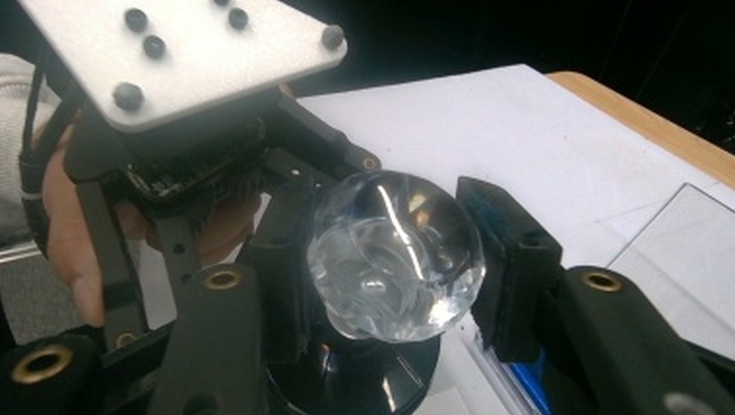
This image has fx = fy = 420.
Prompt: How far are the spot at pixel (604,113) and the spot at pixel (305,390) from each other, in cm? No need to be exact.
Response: approx. 50 cm

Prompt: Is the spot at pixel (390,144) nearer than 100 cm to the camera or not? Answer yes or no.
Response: yes

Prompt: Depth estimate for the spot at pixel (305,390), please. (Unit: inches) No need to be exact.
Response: approx. 4 in

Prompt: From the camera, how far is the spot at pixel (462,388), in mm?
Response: approx. 236 mm

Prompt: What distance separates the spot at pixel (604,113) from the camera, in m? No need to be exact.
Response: approx. 0.49 m

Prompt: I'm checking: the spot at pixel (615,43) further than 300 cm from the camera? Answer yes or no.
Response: no

